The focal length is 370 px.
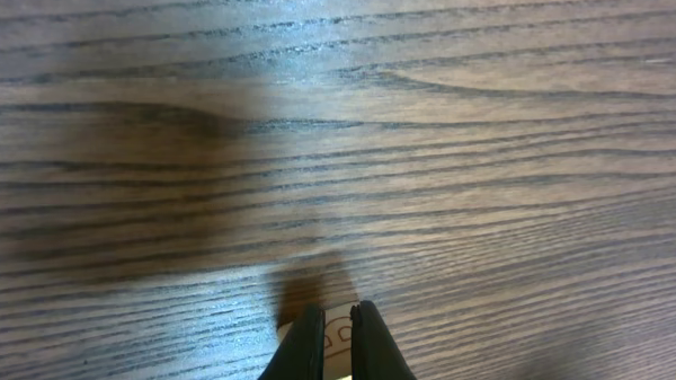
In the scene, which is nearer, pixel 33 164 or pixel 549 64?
pixel 33 164

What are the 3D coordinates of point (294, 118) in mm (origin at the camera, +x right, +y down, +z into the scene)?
(-12, -20, 104)

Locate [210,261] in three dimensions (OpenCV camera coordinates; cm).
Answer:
(-3.7, 2.1, 10.6)

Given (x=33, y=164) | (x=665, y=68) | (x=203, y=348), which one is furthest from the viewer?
(x=665, y=68)

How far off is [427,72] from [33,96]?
10.4cm

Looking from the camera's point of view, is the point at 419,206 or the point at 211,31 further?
the point at 419,206

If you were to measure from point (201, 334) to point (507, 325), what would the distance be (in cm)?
11.9

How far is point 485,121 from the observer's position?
0.405ft

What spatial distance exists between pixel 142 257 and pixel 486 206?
0.369 feet

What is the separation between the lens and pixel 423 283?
131mm

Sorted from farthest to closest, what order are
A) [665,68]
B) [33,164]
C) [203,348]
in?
[665,68]
[203,348]
[33,164]

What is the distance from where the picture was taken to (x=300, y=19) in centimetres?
9.8

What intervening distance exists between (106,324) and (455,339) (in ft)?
0.395

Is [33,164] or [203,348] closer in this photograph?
[33,164]

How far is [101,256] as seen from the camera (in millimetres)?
97

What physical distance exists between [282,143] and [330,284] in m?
0.049

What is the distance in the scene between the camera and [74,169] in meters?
0.090

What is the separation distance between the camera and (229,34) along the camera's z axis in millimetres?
94

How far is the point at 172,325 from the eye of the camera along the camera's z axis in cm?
10.7

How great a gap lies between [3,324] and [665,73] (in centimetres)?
23.6

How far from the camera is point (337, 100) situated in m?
0.106

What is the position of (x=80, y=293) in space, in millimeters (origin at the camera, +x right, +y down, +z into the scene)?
(-70, 28, 97)

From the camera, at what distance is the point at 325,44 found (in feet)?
0.333
